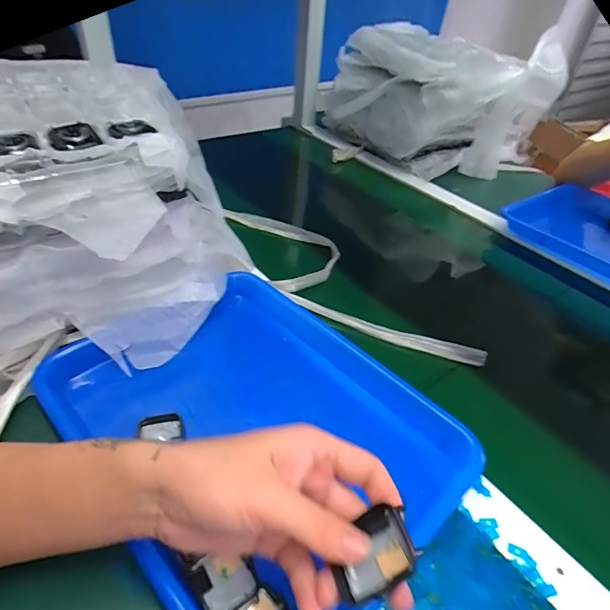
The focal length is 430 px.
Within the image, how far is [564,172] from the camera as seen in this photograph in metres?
0.806

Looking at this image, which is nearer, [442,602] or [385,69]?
[442,602]

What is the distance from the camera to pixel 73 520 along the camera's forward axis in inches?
9.56

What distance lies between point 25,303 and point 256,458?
28.0 cm

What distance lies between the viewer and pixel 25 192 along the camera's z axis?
349 millimetres

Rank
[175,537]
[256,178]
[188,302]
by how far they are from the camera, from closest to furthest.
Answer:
1. [175,537]
2. [188,302]
3. [256,178]

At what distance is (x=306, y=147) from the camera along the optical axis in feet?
3.205

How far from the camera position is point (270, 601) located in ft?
0.912

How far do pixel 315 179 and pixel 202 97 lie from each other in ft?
2.138

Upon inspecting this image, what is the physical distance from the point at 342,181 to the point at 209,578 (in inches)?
29.90

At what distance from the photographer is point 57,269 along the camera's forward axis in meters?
0.385

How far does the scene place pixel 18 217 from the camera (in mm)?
350

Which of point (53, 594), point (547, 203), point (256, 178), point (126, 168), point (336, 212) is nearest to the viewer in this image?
point (53, 594)

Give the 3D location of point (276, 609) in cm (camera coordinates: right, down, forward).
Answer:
(-1.9, 19.6, 27.5)

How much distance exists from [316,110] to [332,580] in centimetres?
93.4

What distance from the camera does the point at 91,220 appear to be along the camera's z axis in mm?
383

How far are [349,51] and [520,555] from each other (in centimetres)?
84.7

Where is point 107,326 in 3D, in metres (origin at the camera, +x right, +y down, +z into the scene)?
(-0.200, 0.022, 0.431)

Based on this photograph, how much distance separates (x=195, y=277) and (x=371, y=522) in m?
0.315

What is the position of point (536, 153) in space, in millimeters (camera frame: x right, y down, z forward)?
(1233, -805, 2267)

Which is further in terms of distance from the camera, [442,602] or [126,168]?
[126,168]

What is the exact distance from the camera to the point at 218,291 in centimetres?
46.5
